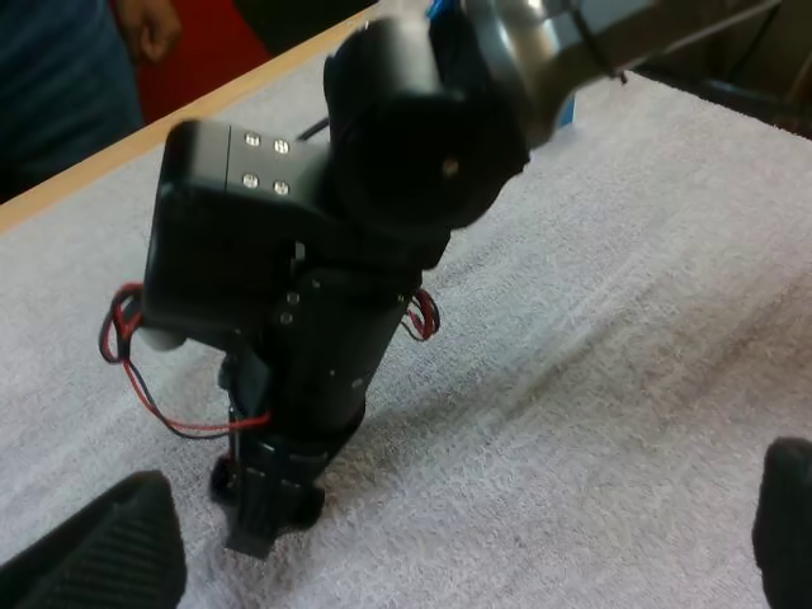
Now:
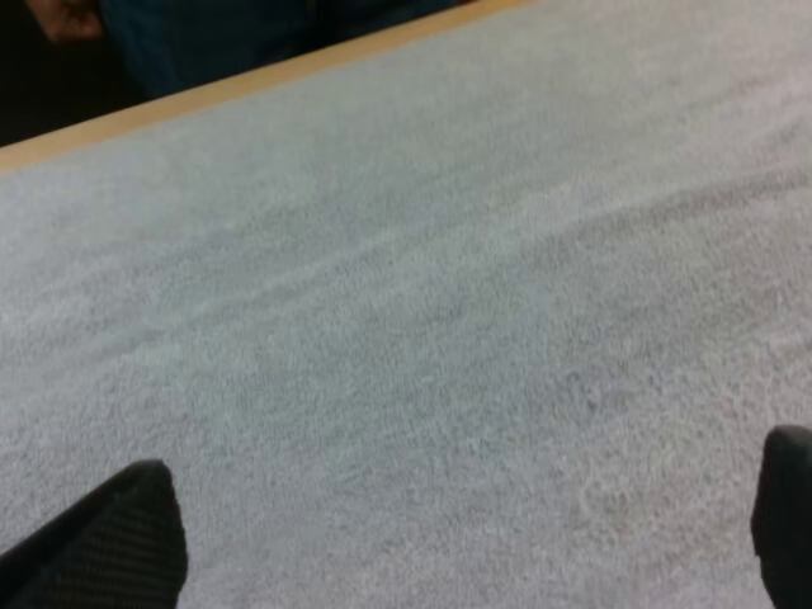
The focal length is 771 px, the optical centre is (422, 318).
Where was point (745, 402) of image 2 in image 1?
[469, 483]
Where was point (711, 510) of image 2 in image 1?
[461, 591]
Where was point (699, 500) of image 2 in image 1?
[451, 585]
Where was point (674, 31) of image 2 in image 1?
hidden
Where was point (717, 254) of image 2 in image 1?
[423, 348]
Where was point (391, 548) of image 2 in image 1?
out of view
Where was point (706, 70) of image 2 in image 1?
hidden
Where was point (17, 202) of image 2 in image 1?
out of view
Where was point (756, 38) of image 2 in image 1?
hidden
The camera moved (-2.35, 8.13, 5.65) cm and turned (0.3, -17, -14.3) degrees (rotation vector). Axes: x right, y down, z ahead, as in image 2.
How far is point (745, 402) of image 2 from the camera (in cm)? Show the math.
In image 1: (469, 483)
Lens distortion: small
With the camera's turn undone = (469, 483) rotated by (-0.3, 17, 14.3) degrees = (661, 533)
Shift in y = 533 - 402 = 131 px
Pixels from centre = 533 - 318 = 215 px
Depth = (focal length · move down - pixels from centre · move ahead) / shift = (771 · 8.13 - 215 · 5.65) / 131 = (6268.23 - 1214.75) / 131 = 5053.48 / 131 = 38.6 cm
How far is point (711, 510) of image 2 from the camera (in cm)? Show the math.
In image 1: (461, 591)
Lens distortion: small
With the camera's turn undone = (461, 591) rotated by (-0.3, 17, 14.3) degrees = (624, 639)
Shift in y = 639 - 510 = 129 px
Pixels from centre = 639 - 318 = 321 px
Depth = (focal length · move down - pixels from centre · move ahead) / shift = (771 · 8.13 - 321 · 5.65) / 129 = (6268.23 - 1813.65) / 129 = 4454.58 / 129 = 34.5 cm
